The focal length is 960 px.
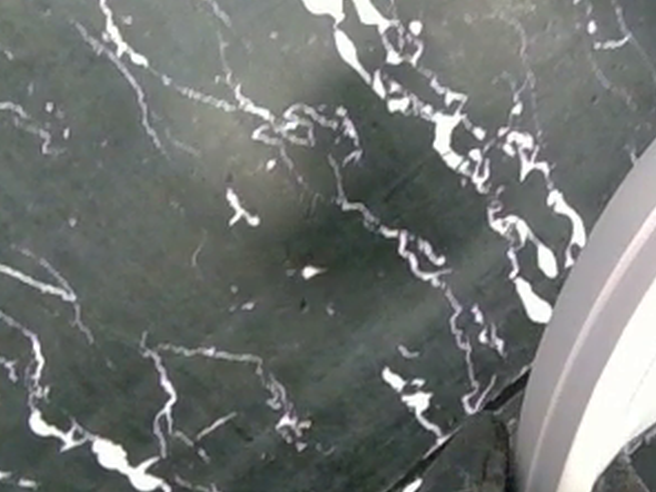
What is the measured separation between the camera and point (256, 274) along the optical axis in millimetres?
369

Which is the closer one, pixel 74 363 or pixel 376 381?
pixel 74 363

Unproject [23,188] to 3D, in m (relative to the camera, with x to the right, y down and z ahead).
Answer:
(-0.095, -0.018, 0.343)

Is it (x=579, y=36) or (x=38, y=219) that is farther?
(x=579, y=36)

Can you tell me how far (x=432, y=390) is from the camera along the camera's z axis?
401mm

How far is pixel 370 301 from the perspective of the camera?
38.3 centimetres

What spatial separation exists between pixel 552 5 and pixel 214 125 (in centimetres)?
13.5

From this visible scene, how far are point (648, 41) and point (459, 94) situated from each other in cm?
8.6

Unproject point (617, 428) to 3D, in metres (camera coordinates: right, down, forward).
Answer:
(0.032, 0.020, 0.103)

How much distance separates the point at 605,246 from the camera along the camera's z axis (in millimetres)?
107

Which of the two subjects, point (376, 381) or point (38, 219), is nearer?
point (38, 219)

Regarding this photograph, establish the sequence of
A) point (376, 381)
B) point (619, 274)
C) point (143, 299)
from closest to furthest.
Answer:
point (619, 274), point (143, 299), point (376, 381)

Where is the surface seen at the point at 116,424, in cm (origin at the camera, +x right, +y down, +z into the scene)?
(-7.4, 6.5, 37.1)

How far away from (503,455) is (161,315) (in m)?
0.263

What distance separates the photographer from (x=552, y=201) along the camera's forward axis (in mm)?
391

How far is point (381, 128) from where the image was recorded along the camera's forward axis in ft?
1.201

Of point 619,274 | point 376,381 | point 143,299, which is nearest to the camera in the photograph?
point 619,274

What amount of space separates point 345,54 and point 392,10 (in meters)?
0.023

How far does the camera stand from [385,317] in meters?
0.386

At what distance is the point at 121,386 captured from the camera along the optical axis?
36.8cm

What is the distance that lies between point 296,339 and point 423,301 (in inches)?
2.05

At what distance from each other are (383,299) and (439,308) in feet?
0.079

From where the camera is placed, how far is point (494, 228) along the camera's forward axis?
38.8 centimetres
